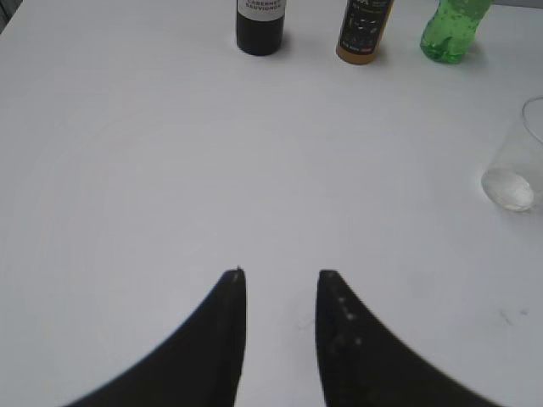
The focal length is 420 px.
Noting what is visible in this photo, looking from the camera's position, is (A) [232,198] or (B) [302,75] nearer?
(A) [232,198]

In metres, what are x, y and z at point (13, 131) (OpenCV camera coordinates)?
(-0.279, -0.065, 0.451)

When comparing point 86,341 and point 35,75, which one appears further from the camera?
point 35,75

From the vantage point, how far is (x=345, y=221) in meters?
0.40

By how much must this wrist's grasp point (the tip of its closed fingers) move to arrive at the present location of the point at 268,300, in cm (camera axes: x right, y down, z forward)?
(-0.7, 5.9, 22.9)

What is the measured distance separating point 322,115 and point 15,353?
0.37 m

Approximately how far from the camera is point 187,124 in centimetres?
46.8

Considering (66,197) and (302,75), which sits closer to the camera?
(66,197)

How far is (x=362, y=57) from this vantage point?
1.741ft

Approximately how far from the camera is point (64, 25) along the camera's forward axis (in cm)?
57.2

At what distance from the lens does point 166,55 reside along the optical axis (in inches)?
21.33

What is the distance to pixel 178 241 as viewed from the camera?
379mm

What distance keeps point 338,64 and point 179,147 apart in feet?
0.78

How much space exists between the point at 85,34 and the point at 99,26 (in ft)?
0.08

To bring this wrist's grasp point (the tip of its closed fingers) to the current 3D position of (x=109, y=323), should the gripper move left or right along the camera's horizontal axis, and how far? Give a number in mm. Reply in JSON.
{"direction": "left", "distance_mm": 132}

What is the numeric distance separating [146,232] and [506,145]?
13.71 inches

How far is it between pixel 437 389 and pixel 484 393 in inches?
11.99

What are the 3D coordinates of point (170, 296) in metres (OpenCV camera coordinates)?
(-0.086, 0.087, 0.348)

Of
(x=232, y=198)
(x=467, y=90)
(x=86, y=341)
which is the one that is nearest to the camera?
(x=86, y=341)

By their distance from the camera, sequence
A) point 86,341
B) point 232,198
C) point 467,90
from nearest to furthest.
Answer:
point 86,341, point 232,198, point 467,90

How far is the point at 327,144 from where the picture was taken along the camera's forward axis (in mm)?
457

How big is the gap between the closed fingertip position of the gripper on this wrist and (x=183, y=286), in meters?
0.25

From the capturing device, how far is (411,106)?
1.636ft

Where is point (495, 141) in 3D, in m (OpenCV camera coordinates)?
(0.248, -0.057, 0.468)

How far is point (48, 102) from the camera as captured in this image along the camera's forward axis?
0.48 metres

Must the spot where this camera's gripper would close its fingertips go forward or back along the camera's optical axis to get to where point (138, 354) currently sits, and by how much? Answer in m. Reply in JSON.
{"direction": "forward", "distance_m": 0.200}
